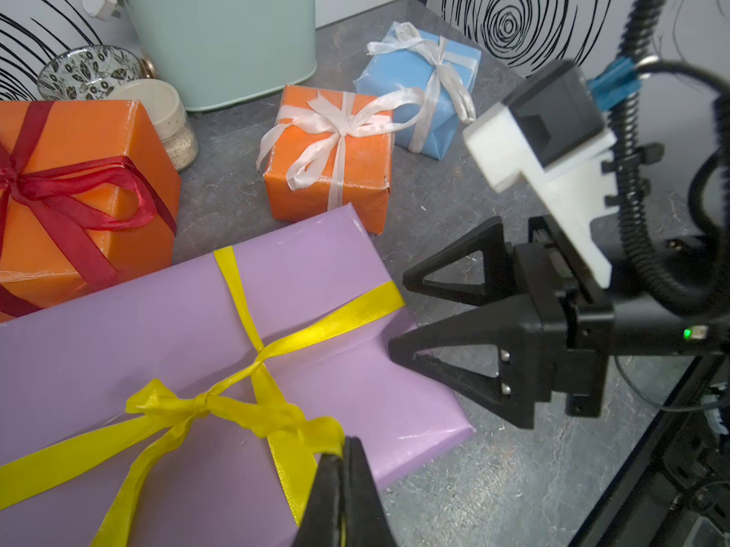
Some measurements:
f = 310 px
What's the depth to the yellow ribbon bow at pixel (199, 406)? In metres, please. Round it.
Approximately 0.16 metres.
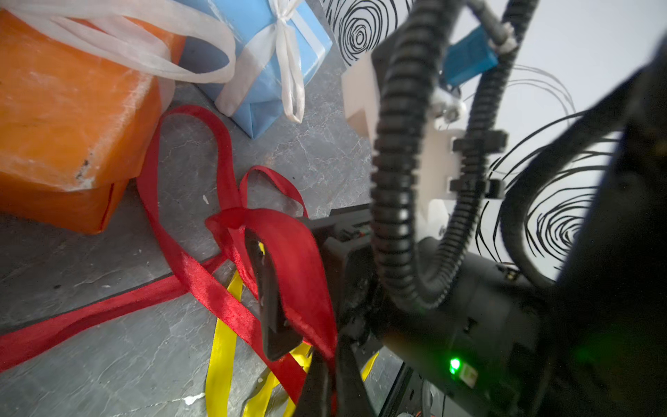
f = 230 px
What's the depth to the dark red ribbon at pixel (202, 282)? In metres, please. Round it.
Approximately 0.19 metres.
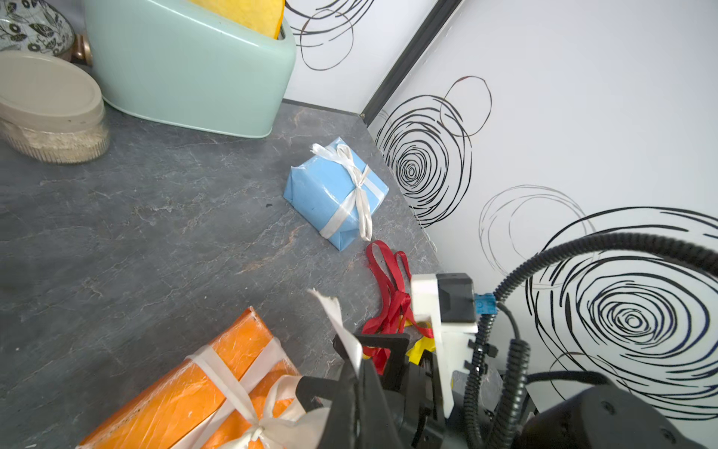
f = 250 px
What's the depth to the mint-green toaster at pixel (186, 66)? In metres, please. Round it.
Approximately 0.30 metres.
